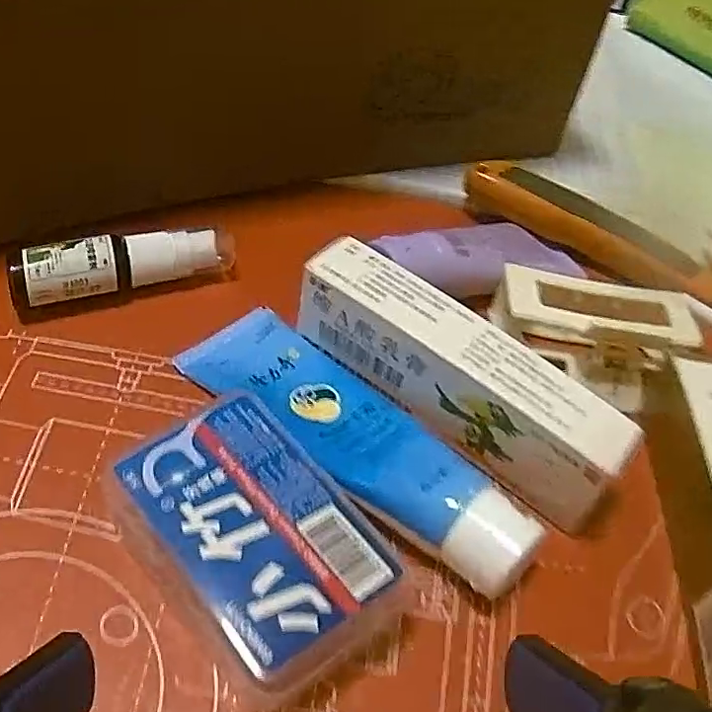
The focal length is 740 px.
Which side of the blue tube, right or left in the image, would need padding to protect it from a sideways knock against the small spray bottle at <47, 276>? Left.
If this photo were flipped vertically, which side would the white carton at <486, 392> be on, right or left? Right.
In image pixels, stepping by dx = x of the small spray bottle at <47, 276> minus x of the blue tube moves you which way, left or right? Left.
